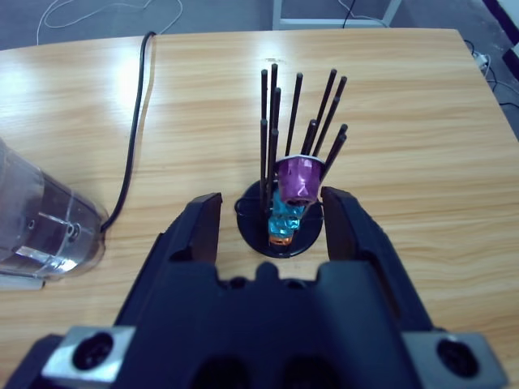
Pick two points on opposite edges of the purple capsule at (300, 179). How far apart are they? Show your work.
True size ≈ 2.8 cm
Opposite edges: (277, 179), (321, 179)
Apparent size = 321 − 277 = 44 px
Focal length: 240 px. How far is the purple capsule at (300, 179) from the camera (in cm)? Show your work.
Depth = focal length × true size ÷ apparent size = 240 × 2.8 ÷ 44 = 15.3 cm
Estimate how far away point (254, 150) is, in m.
0.350
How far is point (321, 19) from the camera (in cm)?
158.3
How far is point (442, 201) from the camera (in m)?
0.329
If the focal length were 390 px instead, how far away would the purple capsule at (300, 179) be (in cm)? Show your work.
Depth = focal length × true size ÷ apparent size = 390 × 2.8 ÷ 44 = 24.8 cm
